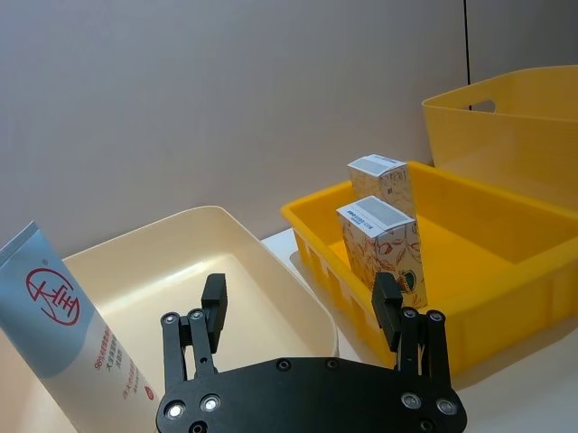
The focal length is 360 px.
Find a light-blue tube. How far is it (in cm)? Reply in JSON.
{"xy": [63, 326], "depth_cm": 19.4}
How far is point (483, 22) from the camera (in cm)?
54.2
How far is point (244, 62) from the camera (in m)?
0.43
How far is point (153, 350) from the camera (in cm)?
35.5
